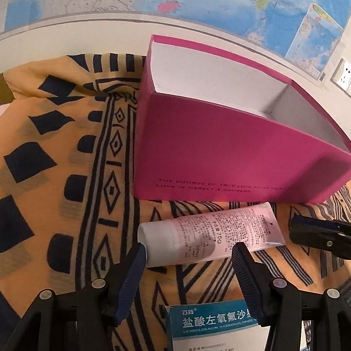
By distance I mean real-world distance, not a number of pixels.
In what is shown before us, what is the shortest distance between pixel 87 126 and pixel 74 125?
0.02 meters

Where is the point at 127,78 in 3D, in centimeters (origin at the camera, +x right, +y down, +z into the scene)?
(-8.7, -17.3, 30.4)

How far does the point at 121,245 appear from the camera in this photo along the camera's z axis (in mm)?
139

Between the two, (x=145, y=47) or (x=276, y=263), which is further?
(x=145, y=47)

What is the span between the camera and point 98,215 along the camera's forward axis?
152 mm

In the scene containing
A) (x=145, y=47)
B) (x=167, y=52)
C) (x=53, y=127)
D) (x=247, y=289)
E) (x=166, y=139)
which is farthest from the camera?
(x=145, y=47)

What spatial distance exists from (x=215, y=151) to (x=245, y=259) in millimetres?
77

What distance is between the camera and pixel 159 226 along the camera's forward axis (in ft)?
0.41

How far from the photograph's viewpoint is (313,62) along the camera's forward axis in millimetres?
317

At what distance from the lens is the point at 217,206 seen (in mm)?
184

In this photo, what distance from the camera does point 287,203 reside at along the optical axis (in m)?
0.21

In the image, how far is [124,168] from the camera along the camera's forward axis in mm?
193

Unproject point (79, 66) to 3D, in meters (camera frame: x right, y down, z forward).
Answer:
(-0.168, -0.195, 0.265)

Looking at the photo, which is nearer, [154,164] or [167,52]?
[154,164]

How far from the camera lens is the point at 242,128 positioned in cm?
11.7

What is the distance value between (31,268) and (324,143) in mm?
266

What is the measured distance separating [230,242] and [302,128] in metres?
0.28
